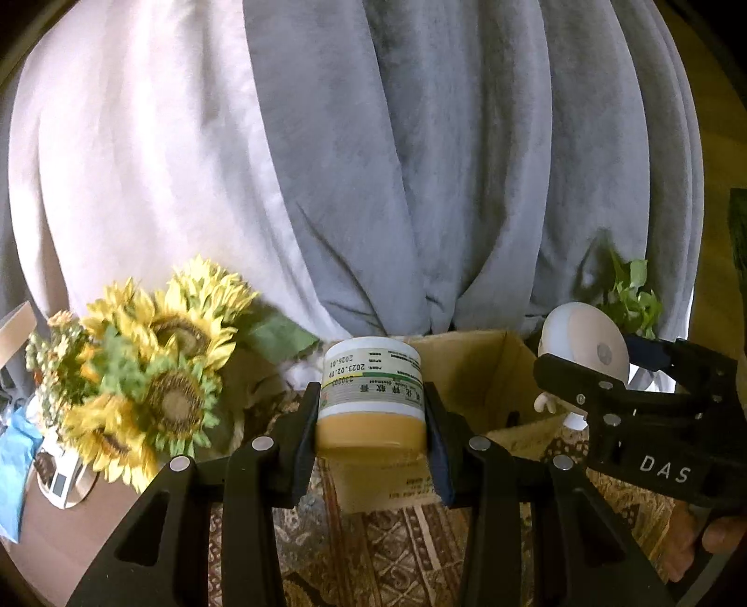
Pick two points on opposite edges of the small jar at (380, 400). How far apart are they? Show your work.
Actual size ≈ 3.5 cm
Edge pixels: (320, 400), (423, 400)
Size in the image = 423 − 320 = 103 px
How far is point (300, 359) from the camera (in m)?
0.422
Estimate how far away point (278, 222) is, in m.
0.341
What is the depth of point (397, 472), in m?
0.215
